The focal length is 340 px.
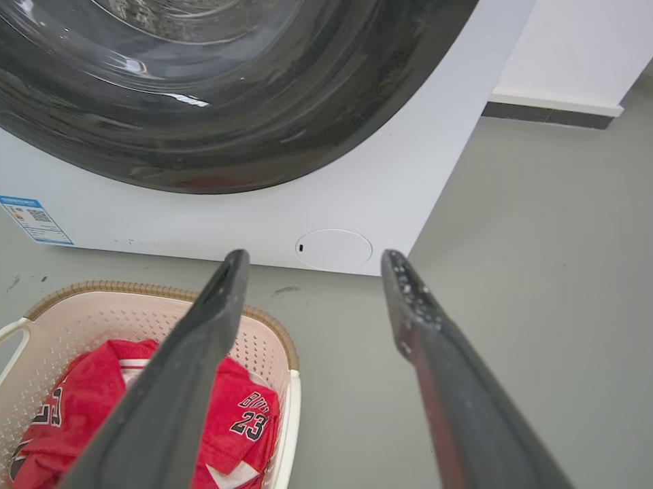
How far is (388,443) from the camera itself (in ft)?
1.443

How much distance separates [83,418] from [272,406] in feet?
0.682

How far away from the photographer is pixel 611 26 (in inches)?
29.46

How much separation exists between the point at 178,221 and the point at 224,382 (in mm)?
232

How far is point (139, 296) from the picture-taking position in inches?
14.75

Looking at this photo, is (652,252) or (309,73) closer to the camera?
(309,73)

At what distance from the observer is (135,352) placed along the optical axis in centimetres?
42.2

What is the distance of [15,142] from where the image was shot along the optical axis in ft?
1.218

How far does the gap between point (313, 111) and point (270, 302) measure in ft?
1.144

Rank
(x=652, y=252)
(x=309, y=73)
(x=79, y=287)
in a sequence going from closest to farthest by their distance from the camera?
1. (x=309, y=73)
2. (x=79, y=287)
3. (x=652, y=252)

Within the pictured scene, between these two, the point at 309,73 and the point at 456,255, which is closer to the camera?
the point at 309,73

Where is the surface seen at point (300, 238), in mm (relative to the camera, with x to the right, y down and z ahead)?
(-39, -9, 497)

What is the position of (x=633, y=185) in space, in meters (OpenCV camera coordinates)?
(0.740, -0.144, 0.819)

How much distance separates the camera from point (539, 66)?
83.6 centimetres

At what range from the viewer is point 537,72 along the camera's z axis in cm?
84.7

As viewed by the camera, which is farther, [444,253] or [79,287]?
[444,253]

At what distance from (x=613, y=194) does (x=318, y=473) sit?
0.870 meters

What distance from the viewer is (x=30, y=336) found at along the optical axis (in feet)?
1.124

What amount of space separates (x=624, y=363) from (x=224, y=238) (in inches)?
25.67

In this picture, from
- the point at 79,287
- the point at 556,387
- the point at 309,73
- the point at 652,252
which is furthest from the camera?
the point at 652,252

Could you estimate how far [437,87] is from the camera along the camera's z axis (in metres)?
0.302

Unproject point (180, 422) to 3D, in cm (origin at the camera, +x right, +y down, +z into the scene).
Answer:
(-2.9, 3.5, 6.5)

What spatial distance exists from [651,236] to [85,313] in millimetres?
1026
